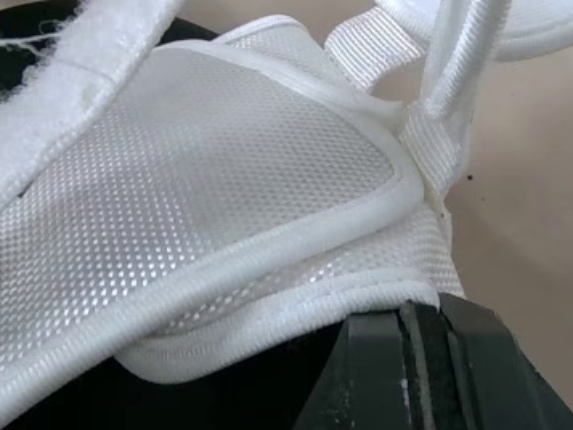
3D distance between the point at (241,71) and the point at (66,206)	5 cm
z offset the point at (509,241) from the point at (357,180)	5 cm
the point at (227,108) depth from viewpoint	12 cm
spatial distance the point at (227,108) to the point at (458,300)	6 cm
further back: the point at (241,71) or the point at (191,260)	the point at (241,71)
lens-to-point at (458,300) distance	9 cm
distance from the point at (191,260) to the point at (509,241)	9 cm
